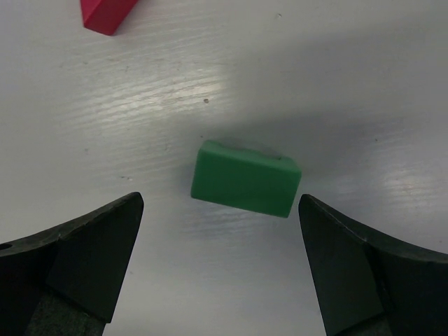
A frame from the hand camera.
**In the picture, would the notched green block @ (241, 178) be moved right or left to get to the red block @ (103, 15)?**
left

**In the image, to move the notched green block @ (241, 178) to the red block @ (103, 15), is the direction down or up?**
up

